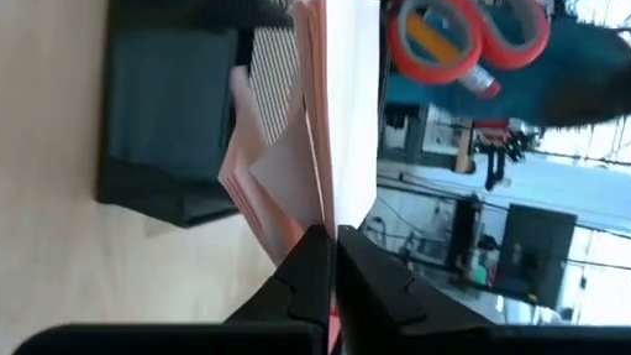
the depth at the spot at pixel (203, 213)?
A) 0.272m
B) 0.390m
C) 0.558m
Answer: A
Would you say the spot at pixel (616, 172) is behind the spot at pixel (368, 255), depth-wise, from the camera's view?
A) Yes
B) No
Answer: A
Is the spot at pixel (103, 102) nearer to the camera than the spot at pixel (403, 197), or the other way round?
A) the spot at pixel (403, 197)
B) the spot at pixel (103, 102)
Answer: B
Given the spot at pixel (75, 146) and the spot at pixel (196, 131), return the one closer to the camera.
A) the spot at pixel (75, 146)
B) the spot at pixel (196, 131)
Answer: A
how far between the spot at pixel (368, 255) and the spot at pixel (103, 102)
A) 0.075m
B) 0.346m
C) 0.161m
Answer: C
